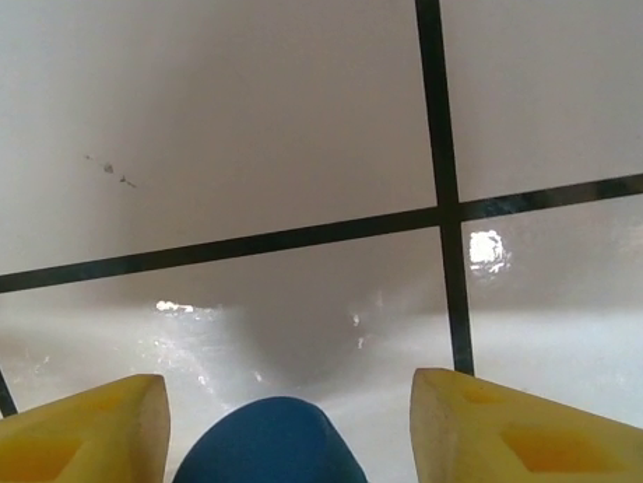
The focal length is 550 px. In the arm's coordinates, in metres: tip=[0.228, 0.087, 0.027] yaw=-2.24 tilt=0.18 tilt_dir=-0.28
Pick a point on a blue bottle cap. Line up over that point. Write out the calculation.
Blue bottle cap: at (270, 472)
Spot straight below the gripper: (288, 401)
Gap right in the image ≈ -0.002 m
Gap up in the image ≈ -0.004 m
Image right, in the arm's axes = (cos(yaw), sin(yaw)) = (cos(-2.24), sin(-2.24)) = (-0.620, -0.784)
Image up, in the arm's axes = (-sin(yaw), cos(yaw)) = (0.784, -0.620)
Move = gap right · image right + gap up · image up = -0.002 · (-0.620, -0.784) + (-0.004) · (0.784, -0.620) = (-0.002, 0.004) m
New position = tip + move = (0.228, 0.087) + (-0.002, 0.004) = (0.226, 0.091) m
Distance to move = √((-0.002)² + 0.004²) = 0.004 m
Lined up before the move (within 0.02 m)? 0.004 < 0.02, so yes
